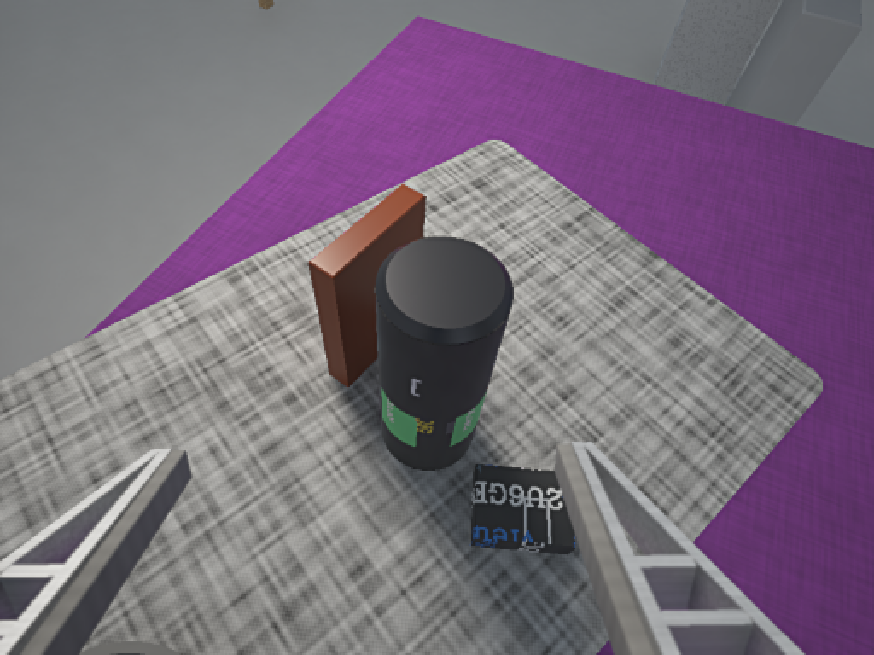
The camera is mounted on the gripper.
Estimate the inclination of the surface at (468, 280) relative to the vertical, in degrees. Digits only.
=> 90
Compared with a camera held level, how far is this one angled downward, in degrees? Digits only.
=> 55
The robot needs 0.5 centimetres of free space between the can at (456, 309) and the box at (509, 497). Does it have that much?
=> yes
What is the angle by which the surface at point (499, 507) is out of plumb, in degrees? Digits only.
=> 90
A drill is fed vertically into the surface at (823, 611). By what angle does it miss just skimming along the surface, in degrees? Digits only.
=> 90
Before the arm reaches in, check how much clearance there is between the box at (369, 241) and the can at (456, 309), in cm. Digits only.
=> 2.6
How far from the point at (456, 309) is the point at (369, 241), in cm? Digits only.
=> 7.8
